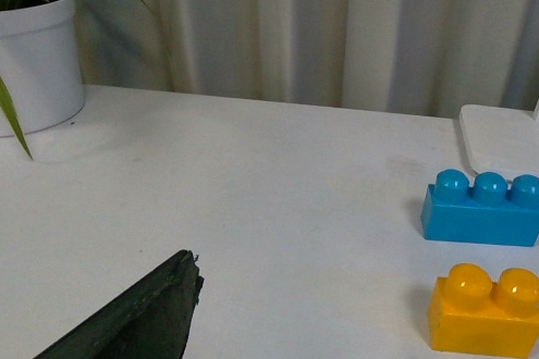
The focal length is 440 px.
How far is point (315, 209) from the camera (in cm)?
41.1
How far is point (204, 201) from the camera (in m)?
0.41
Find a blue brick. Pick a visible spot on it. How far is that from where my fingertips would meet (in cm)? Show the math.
Where the fingertips would meet: at (375, 265), depth ~ 10.2 cm
Blue brick: at (485, 207), depth ~ 36.0 cm
Ahead = object depth - fingertip depth = 36.0 - 10.2 = 25.8 cm
Right of the fingertips ~ 11.7 cm
Down from the fingertips ~ -0.2 cm
Distance = sqrt(ahead**2 + right**2 + down**2) = sqrt(25.8**2 + 11.7**2 + (-0.2)**2) = 28.3 cm
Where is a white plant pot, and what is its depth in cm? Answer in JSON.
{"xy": [27, 62], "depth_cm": 44.9}
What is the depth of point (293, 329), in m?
0.30
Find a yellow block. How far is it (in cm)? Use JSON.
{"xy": [487, 312], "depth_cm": 26.7}
